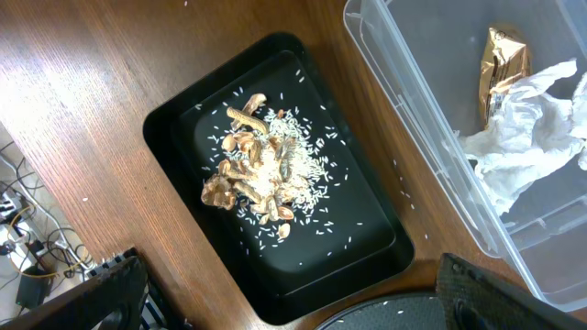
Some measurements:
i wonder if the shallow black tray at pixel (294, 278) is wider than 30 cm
no
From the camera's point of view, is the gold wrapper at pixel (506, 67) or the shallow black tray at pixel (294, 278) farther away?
Looks like the shallow black tray.
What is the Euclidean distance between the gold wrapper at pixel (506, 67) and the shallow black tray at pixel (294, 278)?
About 31.4 cm apart.
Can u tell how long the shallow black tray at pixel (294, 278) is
Approximately 28.3 cm.
